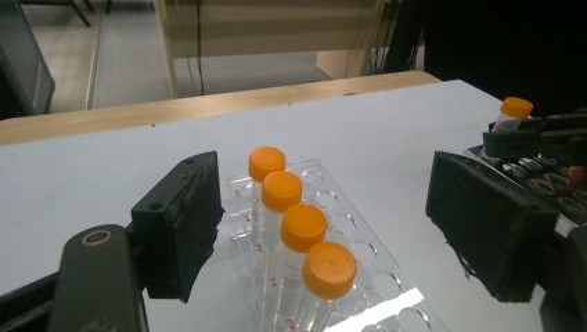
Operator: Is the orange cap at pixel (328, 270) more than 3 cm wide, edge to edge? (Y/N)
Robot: N
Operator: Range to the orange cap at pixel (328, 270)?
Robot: I'd say 118 mm.
